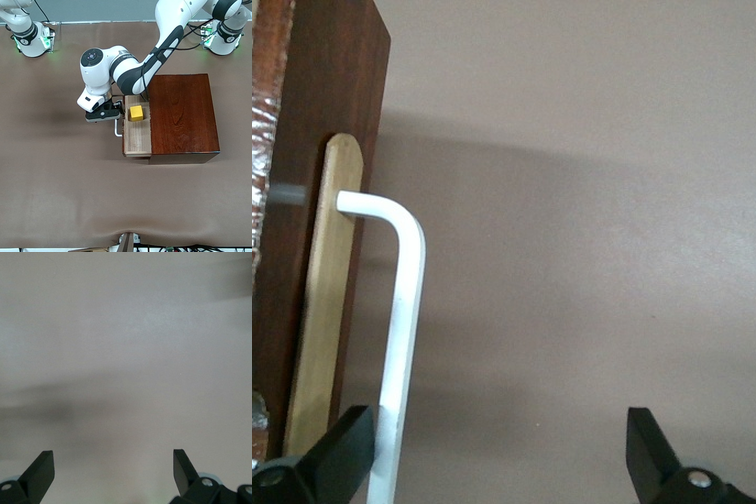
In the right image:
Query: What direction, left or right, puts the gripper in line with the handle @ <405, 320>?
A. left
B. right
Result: A
